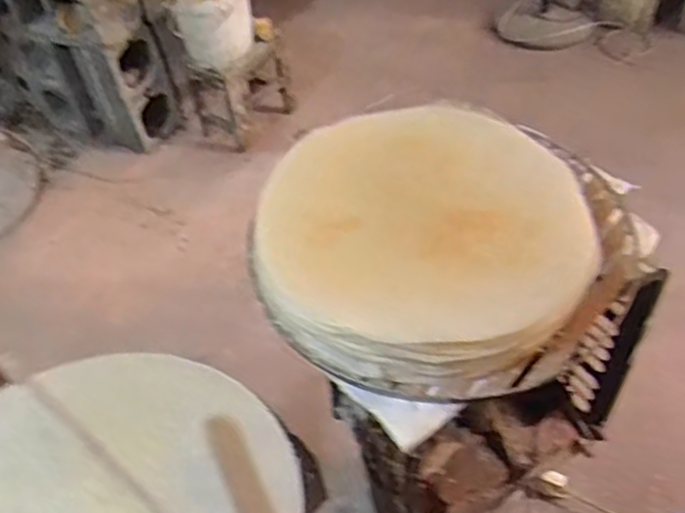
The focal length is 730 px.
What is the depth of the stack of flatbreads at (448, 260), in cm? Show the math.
Endpoints: (251, 254), (602, 254)
Real span ≈ 41.5 cm
Apparent span = 602 - 251 = 351 px
Depth = focal length · real span / apparent span = 730 · 41.5 / 351 = 86.3 cm
